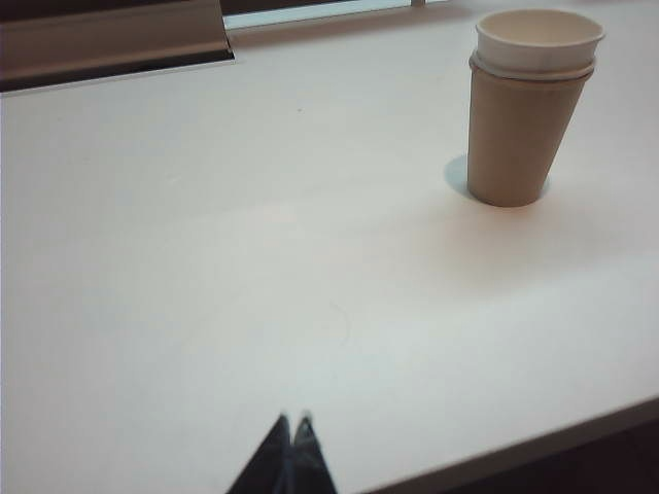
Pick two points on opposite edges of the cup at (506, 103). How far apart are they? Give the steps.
Physical size ~ 6.4 cm
Endpoints: (471, 96), (570, 116)
Size in the image = sqrt((570 - 471)**2 + (116 - 96)**2) = 101 px
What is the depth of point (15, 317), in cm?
28.0
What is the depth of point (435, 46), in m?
0.610
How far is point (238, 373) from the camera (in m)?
0.241
